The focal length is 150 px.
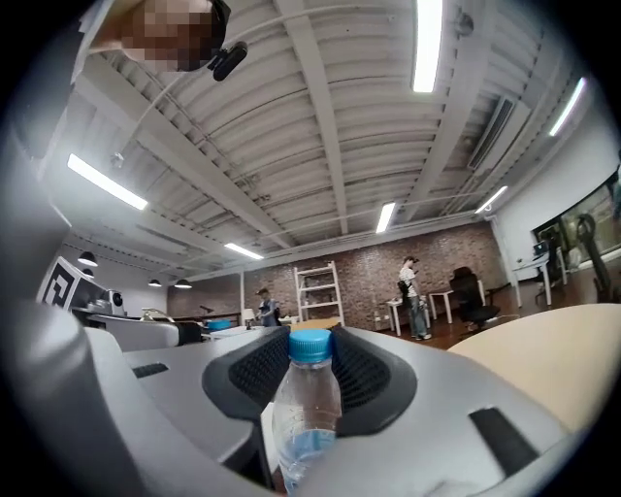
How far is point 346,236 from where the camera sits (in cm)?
393.8

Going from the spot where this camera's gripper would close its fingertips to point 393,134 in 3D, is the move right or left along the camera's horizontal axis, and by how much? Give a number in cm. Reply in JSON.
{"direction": "right", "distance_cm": 116.6}

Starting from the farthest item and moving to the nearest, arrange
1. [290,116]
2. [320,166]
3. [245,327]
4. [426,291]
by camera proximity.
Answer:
[426,291]
[245,327]
[320,166]
[290,116]

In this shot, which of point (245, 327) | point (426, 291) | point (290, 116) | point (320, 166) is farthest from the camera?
point (426, 291)

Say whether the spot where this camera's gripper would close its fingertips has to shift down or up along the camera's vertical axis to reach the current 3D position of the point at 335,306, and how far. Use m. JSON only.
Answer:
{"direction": "down", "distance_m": 1.525}

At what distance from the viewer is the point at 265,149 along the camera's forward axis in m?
1.68

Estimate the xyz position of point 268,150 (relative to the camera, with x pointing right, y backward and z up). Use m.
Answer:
(-0.575, -1.696, 1.335)

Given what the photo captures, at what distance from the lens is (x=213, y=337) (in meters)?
2.01

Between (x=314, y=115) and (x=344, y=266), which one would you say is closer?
(x=314, y=115)

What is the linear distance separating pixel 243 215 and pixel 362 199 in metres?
2.47

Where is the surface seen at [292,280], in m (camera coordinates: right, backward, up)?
(-0.594, -4.558, -0.923)

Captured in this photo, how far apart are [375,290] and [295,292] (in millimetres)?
2355

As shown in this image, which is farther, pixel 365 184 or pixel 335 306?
pixel 335 306

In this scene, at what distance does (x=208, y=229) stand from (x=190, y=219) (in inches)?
21.55

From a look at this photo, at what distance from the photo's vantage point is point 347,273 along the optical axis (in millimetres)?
4197

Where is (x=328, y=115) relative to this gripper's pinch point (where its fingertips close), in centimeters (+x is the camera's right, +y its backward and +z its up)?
(17.0, -99.1, 134.9)

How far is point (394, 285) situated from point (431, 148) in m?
3.40

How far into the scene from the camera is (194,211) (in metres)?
2.44

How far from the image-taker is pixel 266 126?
1372 mm

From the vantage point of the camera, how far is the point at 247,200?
2417 mm

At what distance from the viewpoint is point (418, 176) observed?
239.6 cm

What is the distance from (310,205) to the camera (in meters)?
3.05

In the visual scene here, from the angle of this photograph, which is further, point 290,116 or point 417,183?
point 417,183

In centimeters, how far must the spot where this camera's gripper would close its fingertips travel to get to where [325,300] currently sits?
423.9

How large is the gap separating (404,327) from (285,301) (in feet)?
11.43

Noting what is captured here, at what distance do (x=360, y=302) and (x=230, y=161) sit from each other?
4.27 m

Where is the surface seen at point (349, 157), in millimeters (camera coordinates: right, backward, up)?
(588, -1988, 1428)
